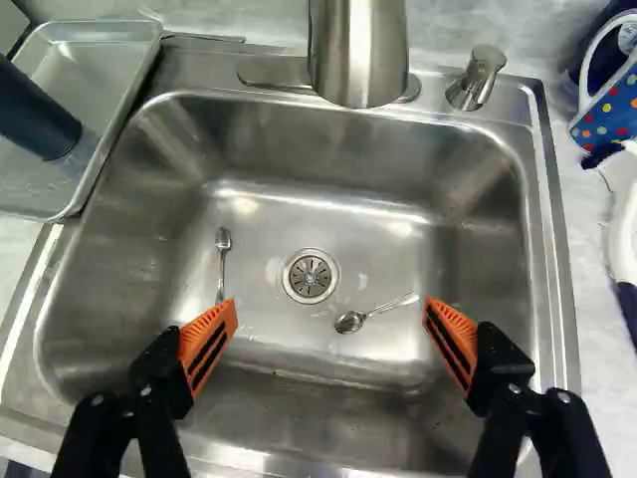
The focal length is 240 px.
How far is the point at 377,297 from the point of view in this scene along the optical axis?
18.34 inches

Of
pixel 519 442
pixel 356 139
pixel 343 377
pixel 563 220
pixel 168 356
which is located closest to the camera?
pixel 519 442

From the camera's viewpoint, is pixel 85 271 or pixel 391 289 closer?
pixel 85 271

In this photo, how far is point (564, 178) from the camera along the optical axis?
30.1 cm

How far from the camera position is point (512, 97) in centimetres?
33.5

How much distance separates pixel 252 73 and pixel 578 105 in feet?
1.44

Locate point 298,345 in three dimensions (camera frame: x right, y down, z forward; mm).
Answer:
(-54, 180, 444)

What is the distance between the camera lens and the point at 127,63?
13.71 inches

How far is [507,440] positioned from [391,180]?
41.5 cm

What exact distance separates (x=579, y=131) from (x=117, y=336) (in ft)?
2.28

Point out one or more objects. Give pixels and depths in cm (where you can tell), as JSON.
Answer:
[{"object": "metal tray", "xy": [76, 51], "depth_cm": 36.6}, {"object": "steel sink", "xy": [348, 368], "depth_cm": 42.8}, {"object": "drain", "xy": [312, 277], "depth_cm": 48.2}, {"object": "blue mug", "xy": [610, 104]}, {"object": "cup", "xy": [35, 113]}]

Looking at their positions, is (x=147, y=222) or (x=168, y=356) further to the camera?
(x=147, y=222)

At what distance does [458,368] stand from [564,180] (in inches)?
12.76

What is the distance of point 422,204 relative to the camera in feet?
1.54

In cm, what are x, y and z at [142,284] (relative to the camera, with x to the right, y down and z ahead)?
(-29.5, 5.7, 37.8)

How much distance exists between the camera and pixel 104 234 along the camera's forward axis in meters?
0.32

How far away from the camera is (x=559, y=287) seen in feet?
0.85

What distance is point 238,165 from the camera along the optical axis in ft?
1.54
